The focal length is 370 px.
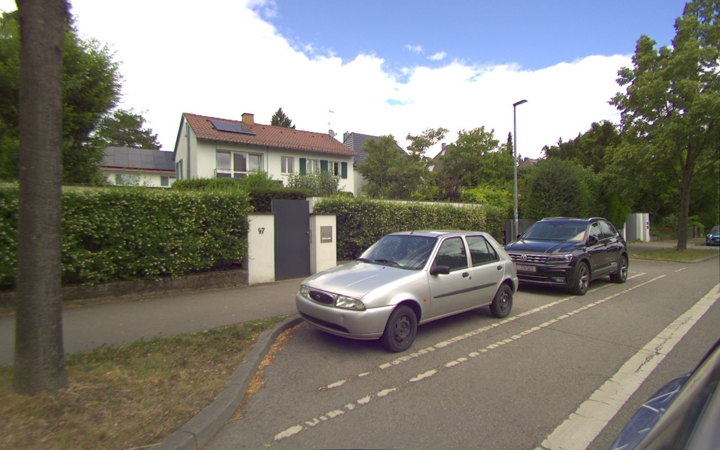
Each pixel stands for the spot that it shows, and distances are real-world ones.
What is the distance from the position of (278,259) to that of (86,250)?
137 inches

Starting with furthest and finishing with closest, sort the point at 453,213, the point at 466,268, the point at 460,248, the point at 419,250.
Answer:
1. the point at 453,213
2. the point at 419,250
3. the point at 460,248
4. the point at 466,268

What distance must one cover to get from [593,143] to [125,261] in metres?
35.2

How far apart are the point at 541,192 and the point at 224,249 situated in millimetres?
15975

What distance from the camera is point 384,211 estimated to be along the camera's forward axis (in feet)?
33.3

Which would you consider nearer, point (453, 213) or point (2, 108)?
point (2, 108)

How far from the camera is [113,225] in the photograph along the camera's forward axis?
605cm

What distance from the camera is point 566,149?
41.1 m

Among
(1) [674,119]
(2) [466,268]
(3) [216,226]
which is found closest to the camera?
(2) [466,268]

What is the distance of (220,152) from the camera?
24.1m

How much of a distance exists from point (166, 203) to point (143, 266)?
112 cm

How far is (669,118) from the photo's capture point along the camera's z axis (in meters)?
17.9

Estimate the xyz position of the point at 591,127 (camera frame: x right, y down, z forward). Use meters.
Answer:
(20.62, -7.82, 32.41)

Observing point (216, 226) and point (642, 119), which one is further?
point (642, 119)

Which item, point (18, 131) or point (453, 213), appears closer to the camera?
point (18, 131)

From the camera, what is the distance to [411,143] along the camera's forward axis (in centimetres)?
1515

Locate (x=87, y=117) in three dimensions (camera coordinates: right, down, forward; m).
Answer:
(-5.84, -2.17, 8.12)

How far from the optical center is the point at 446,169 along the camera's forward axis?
43817 millimetres

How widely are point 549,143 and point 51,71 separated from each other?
157 ft

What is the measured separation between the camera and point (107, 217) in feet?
19.7

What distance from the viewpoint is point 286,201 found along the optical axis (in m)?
8.50

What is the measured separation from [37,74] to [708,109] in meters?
21.2

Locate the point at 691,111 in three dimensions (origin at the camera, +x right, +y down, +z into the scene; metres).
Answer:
(14.41, -4.48, 15.96)
